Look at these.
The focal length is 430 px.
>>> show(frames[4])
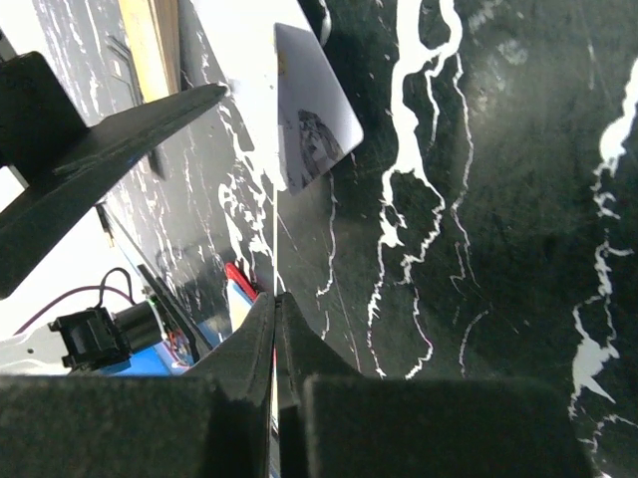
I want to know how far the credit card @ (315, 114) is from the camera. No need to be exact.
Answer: About 0.14 m from the camera.
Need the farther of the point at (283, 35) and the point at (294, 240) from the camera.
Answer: The point at (294, 240), it's more distant.
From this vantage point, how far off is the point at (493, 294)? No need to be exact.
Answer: Roughly 0.12 m.
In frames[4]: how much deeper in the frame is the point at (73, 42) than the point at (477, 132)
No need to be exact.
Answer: 0.34 m behind.
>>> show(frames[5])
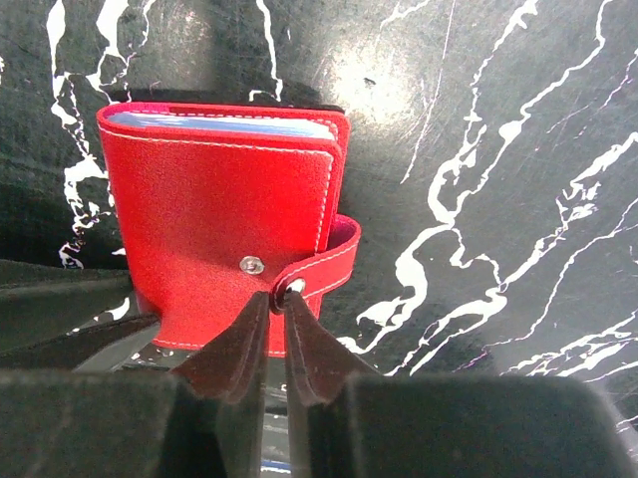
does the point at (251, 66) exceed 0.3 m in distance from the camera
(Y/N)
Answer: N.
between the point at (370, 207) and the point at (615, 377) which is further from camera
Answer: The farther one is the point at (615, 377).
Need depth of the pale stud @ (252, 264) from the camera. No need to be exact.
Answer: It's roughly 0.15 m from the lens.
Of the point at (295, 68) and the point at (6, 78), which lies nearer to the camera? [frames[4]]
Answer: The point at (295, 68) is nearer.
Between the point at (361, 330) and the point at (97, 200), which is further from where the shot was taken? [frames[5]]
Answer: The point at (361, 330) is farther.
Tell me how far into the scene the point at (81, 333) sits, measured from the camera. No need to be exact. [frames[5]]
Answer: About 0.14 m.
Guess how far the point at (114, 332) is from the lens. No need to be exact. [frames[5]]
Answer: Approximately 0.15 m.
